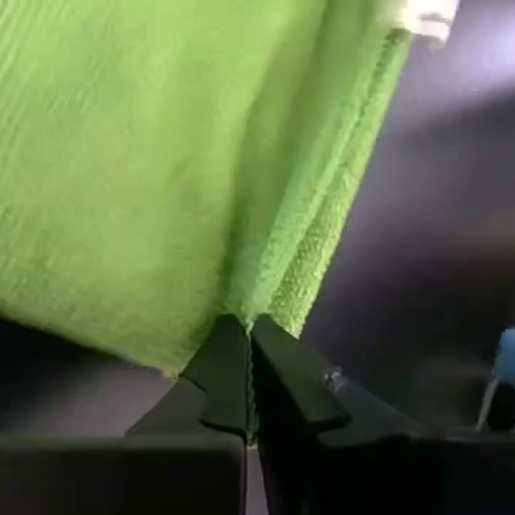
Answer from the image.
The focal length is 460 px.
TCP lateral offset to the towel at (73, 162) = left 35 mm
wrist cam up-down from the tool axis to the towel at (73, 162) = up 42 mm
